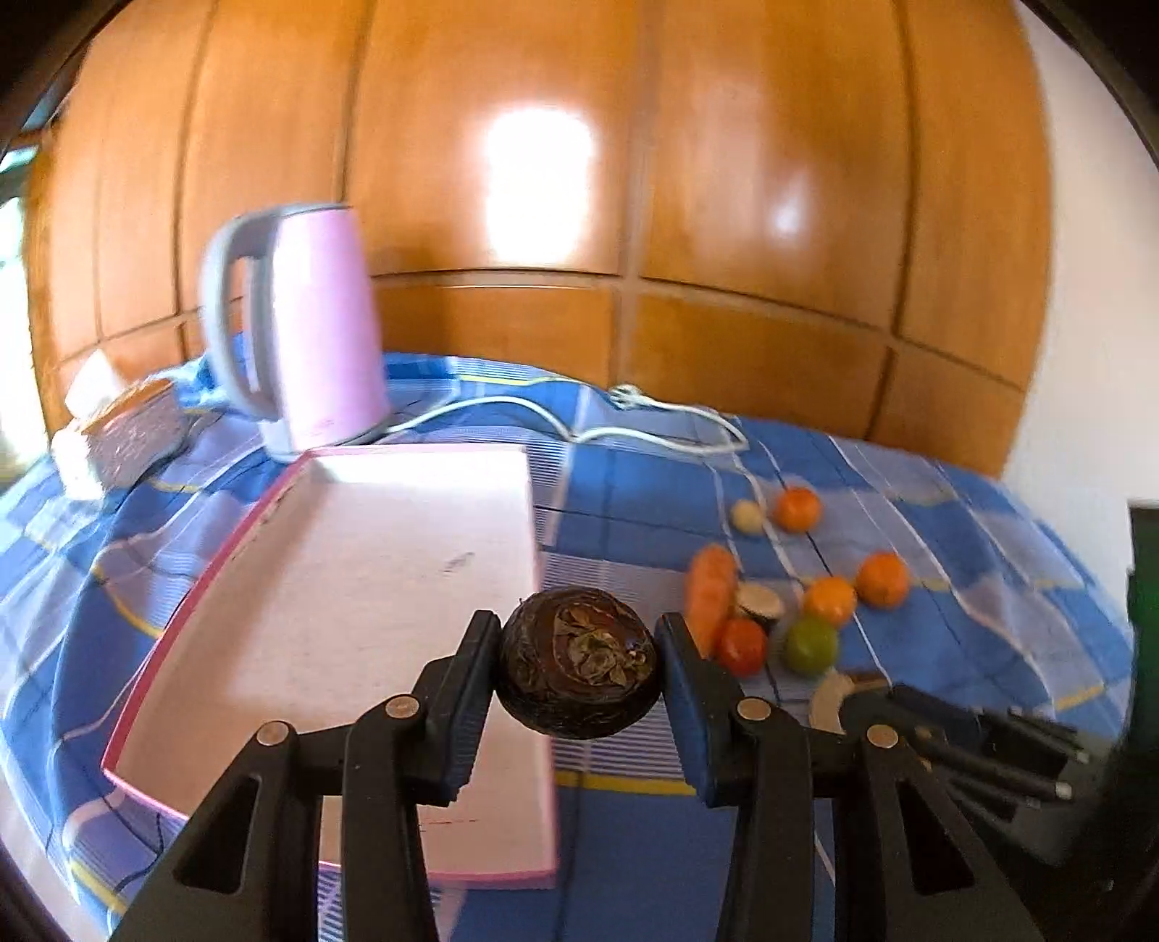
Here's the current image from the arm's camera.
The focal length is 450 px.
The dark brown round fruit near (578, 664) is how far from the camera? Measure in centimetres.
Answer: About 9.6 cm
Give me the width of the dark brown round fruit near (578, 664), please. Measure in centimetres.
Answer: About 3.8 cm
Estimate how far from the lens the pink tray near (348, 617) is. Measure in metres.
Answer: About 0.213 m
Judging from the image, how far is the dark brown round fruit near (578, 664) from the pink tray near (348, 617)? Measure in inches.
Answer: About 6.8 in
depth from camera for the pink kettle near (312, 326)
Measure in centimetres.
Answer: About 31.6 cm
